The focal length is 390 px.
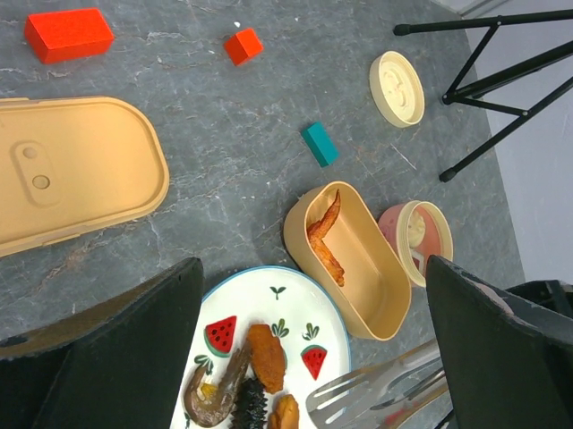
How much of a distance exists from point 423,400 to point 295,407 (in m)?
0.132

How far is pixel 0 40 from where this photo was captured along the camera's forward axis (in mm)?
292

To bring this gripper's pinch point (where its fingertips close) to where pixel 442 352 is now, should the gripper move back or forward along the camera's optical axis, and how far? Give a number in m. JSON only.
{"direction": "back", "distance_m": 0.025}

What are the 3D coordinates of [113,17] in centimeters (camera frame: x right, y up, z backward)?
(-14.9, 17.1, -34.6)

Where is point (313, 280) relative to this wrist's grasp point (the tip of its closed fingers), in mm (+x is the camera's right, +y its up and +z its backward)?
(19, -51, -261)

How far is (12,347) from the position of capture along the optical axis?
7.4cm

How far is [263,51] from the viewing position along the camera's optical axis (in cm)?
44.5

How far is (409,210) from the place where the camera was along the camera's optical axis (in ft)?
1.595

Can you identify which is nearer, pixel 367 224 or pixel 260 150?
pixel 260 150

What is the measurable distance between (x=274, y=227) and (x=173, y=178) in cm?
11.6

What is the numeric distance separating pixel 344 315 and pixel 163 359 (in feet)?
1.085

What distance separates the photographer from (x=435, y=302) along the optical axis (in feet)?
0.432

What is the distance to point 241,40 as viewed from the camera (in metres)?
0.396

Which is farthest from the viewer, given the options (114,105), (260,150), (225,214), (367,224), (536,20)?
(536,20)

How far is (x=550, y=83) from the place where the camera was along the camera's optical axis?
758mm

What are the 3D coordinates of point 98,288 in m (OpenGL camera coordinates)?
(-0.141, -0.056, -0.302)

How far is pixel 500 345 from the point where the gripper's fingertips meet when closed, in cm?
7.6

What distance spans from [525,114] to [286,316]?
47.4 cm

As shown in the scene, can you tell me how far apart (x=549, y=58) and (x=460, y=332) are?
621mm

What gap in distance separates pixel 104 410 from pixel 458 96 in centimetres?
72.5

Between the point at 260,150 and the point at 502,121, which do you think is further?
the point at 502,121

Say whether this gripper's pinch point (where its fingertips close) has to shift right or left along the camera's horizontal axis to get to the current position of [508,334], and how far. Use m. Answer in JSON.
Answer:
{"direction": "right", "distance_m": 0.038}

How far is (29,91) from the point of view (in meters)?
0.298

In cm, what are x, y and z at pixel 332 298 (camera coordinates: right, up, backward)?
(5.0, -9.0, -41.4)

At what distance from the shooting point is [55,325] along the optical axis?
8.6cm

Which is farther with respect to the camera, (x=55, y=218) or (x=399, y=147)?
(x=399, y=147)

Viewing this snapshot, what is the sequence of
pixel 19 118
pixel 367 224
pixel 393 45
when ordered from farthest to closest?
pixel 393 45 → pixel 367 224 → pixel 19 118
